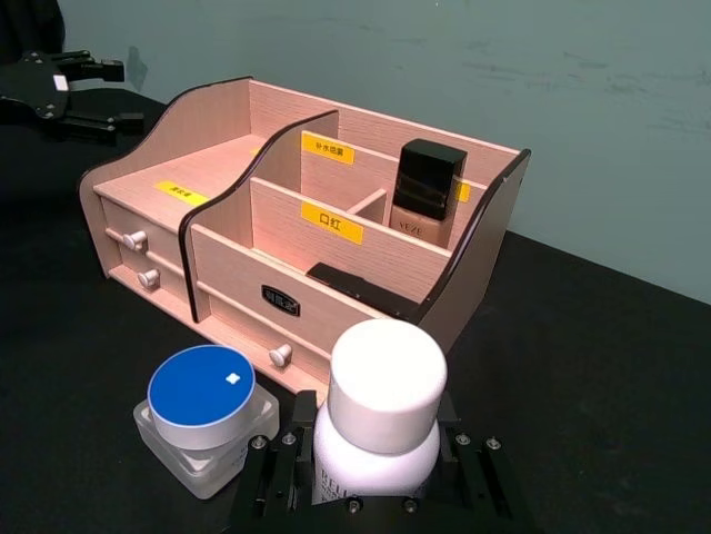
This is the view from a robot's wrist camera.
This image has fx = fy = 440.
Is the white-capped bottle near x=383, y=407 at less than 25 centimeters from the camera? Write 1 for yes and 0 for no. 1
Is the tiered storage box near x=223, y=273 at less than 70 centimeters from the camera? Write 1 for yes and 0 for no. 1
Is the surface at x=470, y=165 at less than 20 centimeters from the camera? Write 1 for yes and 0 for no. 0
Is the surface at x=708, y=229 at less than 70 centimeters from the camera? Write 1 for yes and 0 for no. 1
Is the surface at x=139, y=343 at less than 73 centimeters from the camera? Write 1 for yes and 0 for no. 1
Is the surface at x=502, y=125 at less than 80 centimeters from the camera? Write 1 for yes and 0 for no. 1
